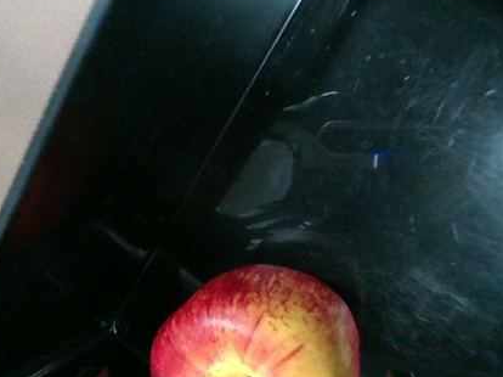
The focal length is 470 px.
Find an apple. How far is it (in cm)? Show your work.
Location: (255, 365)
Opposite edges: (151, 371), (359, 371)
Apparent size = 359 − 151 = 208 px
Actual size ≈ 6.9 cm
Depth = focal length × actual size / apparent size = 470 × 6.9 / 208 = 15.6 cm
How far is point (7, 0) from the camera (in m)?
0.218
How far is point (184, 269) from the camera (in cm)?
21.5
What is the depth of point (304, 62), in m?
0.190
